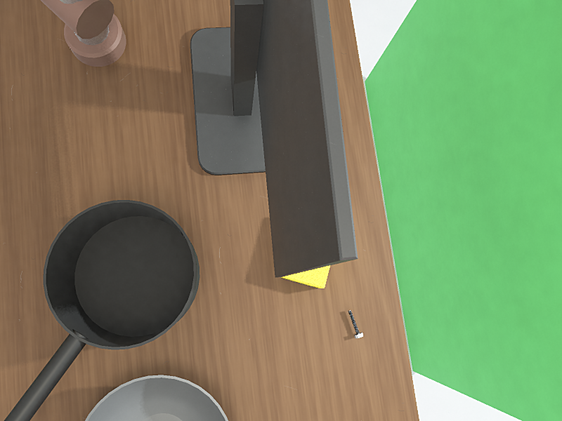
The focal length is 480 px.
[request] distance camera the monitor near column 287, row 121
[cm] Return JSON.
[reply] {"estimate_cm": 33.3}
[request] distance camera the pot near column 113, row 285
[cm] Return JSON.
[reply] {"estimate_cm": 62.9}
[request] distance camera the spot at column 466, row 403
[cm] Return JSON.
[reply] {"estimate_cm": 149.5}
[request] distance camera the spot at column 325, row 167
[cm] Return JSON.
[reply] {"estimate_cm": 22.1}
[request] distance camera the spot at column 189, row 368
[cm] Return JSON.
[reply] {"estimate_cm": 62.6}
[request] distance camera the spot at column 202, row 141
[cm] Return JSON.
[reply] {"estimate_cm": 66.7}
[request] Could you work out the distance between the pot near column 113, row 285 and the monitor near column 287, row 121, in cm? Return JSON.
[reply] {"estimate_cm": 40.6}
